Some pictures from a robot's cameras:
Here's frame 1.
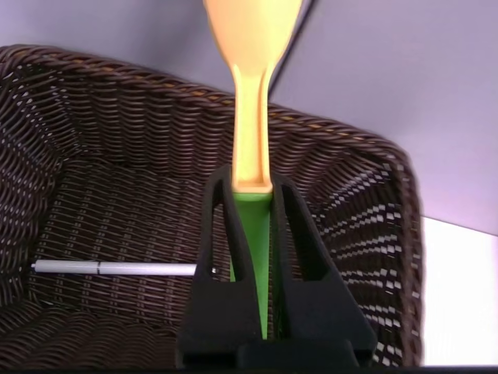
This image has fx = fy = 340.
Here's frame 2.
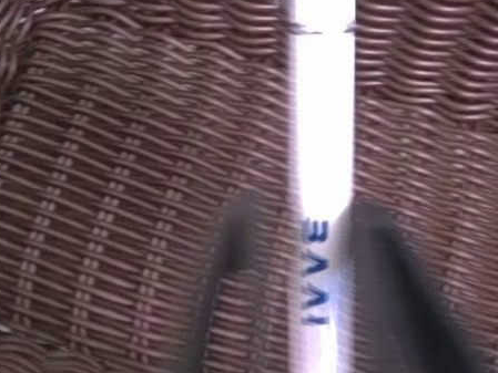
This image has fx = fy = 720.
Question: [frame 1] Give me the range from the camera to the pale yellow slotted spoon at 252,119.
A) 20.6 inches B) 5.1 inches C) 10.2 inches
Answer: B)

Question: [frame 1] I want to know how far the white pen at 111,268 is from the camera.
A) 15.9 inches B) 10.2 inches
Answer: B)

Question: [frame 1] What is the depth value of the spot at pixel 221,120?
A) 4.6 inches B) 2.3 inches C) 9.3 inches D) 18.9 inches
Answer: C)

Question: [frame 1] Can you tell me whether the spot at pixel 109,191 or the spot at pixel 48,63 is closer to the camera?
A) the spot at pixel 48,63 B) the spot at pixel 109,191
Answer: A)

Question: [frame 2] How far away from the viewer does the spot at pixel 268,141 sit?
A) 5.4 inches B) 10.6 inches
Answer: B)

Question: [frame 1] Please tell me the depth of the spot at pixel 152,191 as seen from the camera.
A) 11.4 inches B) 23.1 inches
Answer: A)

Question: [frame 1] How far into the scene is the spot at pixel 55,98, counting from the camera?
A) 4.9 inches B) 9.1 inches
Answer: B)

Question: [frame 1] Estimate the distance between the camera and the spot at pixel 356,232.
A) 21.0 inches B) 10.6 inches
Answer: B)

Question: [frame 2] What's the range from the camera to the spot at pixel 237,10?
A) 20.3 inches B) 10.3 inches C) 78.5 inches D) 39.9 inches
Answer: B)

